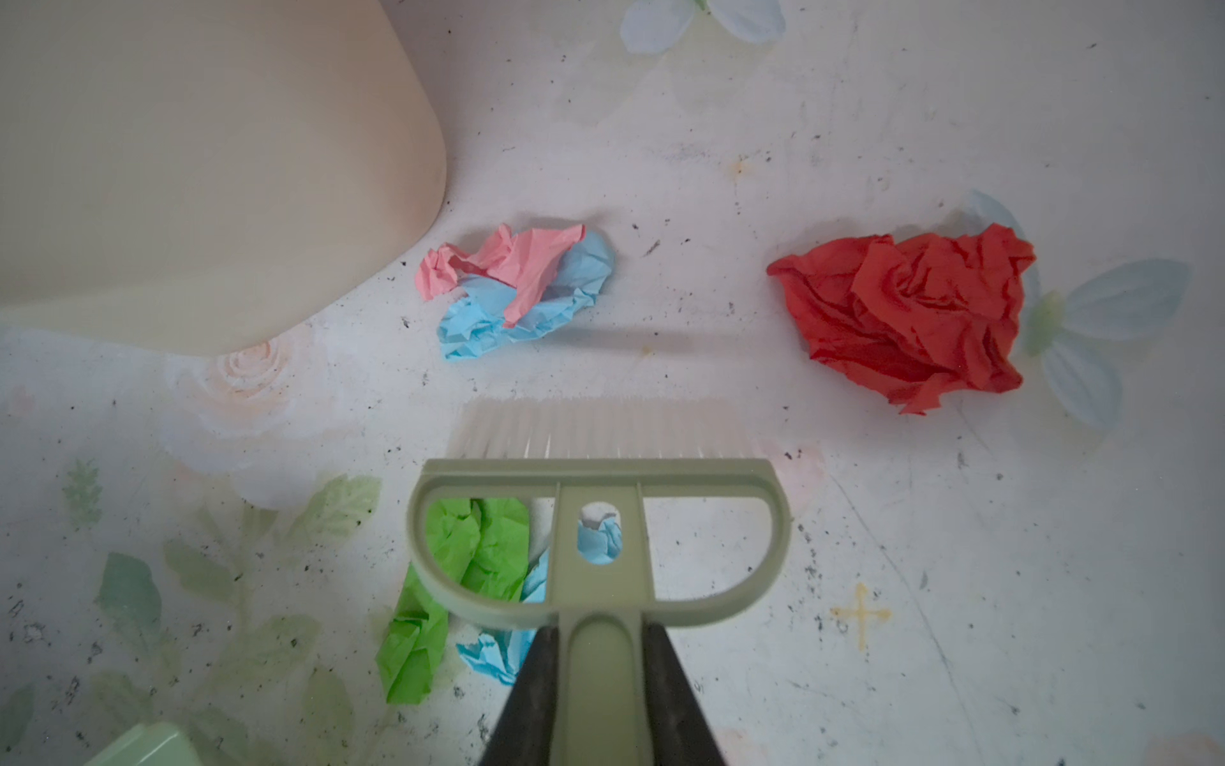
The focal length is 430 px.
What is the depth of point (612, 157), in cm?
22.8
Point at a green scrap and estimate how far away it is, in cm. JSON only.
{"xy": [474, 530], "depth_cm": 19.3}
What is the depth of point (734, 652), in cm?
19.6
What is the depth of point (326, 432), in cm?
22.2
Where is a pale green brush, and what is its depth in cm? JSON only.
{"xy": [606, 604], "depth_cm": 8.5}
